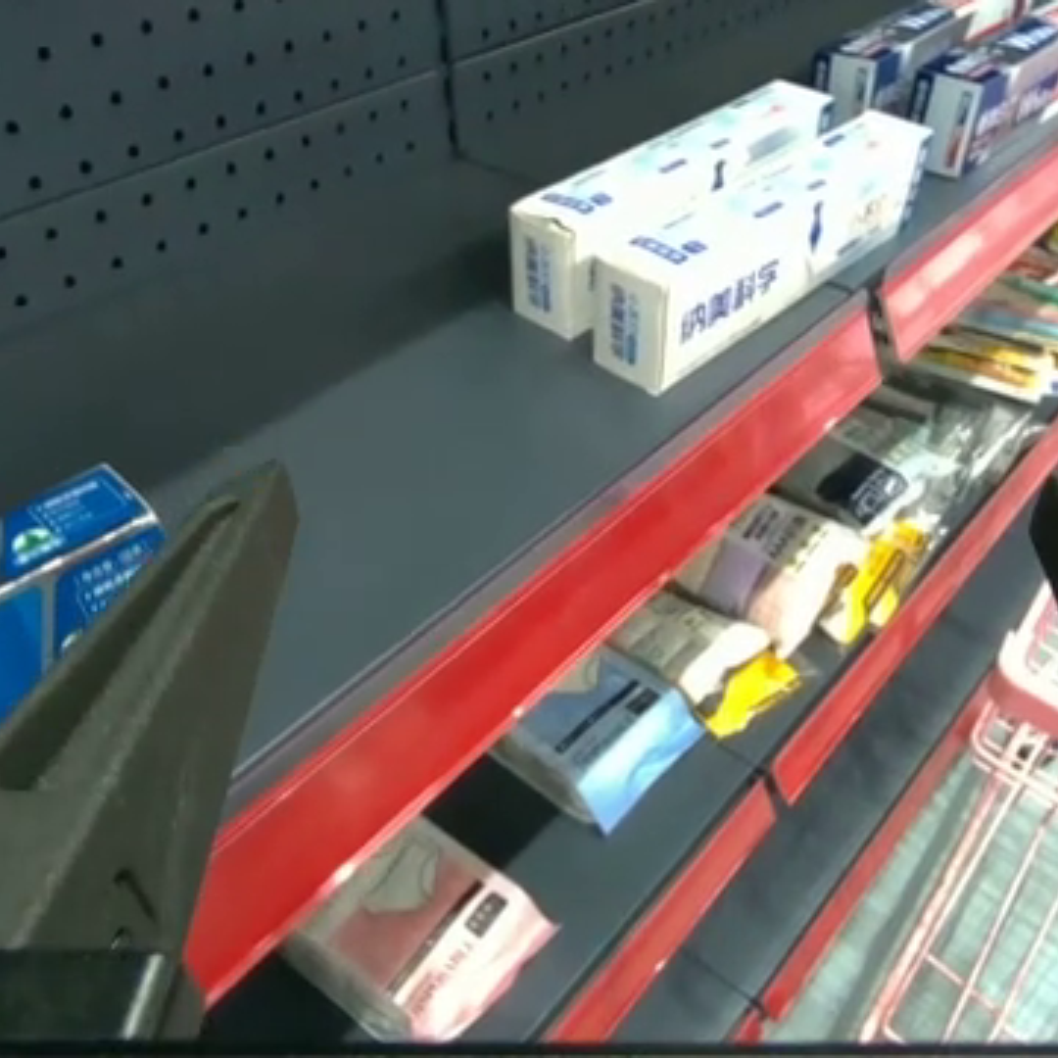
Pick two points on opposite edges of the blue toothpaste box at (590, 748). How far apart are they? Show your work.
Physical size ≈ 12.5 cm
Endpoints: (546, 796), (656, 678)
Size in pixels = sqrt((656 - 546)^2 + (796 - 678)^2) = 161 px
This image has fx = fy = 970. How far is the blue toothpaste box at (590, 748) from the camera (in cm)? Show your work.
Distance from the camera = focal length * physical size / size in pixels = 970 * 12.5 / 161 = 75.3 cm
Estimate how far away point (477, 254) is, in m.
0.509
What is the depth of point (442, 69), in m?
0.594
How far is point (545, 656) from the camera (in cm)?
33.9
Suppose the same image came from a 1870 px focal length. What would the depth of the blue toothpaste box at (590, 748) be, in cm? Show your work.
Distance from the camera = focal length * physical size / size in pixels = 1870 * 12.5 / 161 = 145.2 cm
